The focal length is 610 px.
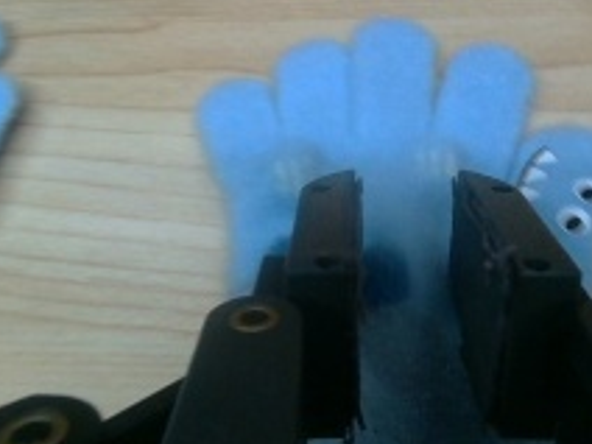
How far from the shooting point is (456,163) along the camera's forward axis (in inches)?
4.34

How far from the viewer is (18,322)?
13.6 cm

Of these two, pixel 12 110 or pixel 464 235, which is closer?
pixel 464 235

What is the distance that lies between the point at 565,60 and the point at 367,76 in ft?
0.171

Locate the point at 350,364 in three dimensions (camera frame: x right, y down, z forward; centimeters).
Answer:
(0.7, 1.8, 7.5)

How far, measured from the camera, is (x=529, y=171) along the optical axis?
0.365 feet

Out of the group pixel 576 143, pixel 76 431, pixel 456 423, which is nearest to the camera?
pixel 76 431

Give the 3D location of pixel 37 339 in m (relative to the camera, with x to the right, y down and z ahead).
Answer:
(-0.054, 0.025, 0.133)

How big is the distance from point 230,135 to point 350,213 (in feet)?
0.190

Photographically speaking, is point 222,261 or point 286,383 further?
point 222,261

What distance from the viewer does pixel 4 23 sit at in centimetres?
17.9

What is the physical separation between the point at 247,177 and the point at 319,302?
0.174 ft

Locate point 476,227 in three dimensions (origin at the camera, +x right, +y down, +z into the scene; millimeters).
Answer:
(26, 1, 85)

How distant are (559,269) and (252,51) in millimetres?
109

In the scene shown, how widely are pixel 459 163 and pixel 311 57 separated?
0.158 ft

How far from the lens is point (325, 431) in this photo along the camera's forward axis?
80 mm

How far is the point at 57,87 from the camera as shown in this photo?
164 mm

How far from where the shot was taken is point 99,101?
0.160 m

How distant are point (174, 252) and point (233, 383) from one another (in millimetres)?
78

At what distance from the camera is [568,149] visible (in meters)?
0.122

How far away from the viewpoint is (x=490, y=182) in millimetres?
94

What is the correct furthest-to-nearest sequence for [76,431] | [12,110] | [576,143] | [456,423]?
[12,110]
[576,143]
[456,423]
[76,431]

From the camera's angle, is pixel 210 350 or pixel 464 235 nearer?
pixel 210 350
